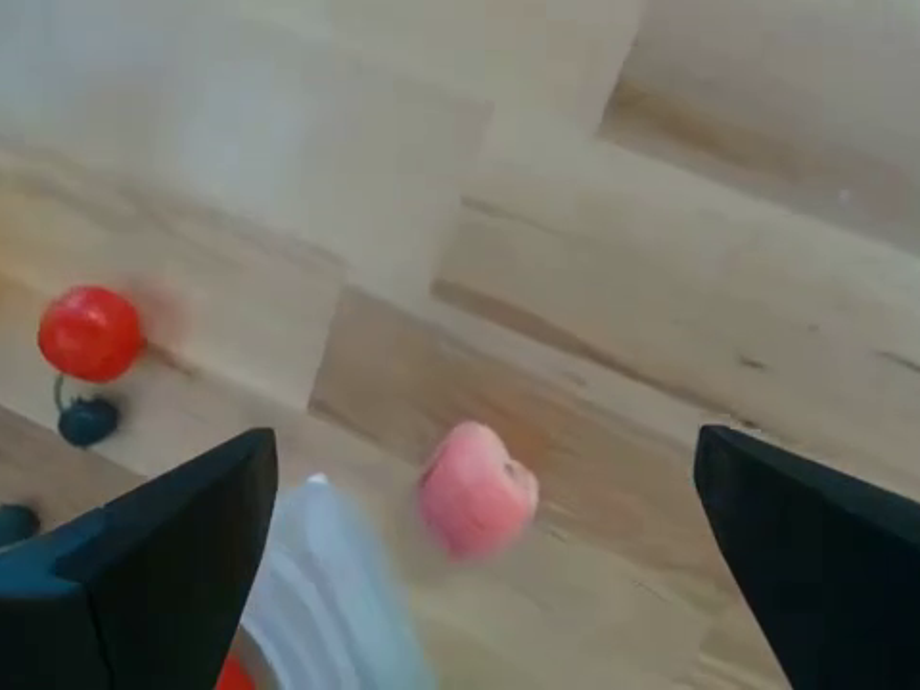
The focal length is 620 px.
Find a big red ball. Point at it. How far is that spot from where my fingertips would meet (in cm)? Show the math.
Where the fingertips would meet: at (488, 453), depth ≈ 10.9 cm
Big red ball: at (89, 338), depth ≈ 15.8 cm
Forward = object depth − fingertip depth = 15.8 − 10.9 = 4.9 cm
Right of the fingertips ≈ -9.7 cm
Down from the fingertips ≈ -2.1 cm
Total distance = √(forward² + right² + down²) = √(4.9² + (-9.7)² + (-2.1)²) = 11.1 cm
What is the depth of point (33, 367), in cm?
18.5
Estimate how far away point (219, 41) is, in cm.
14.7
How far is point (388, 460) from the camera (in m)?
0.164
